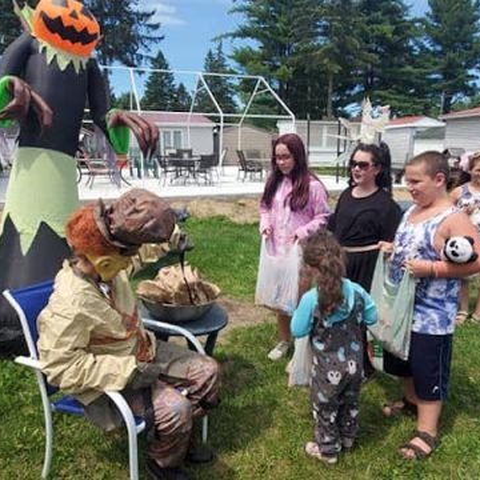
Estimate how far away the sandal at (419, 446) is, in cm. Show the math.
Endpoints: (400, 447), (437, 447)
Physical span ≈ 20.2 cm
Span in the image = 437 - 400 = 37 px
Focal length ≈ 470 px
Depth = focal length * physical span / span in the image = 470 * 20.2 / 37 = 256.6 cm
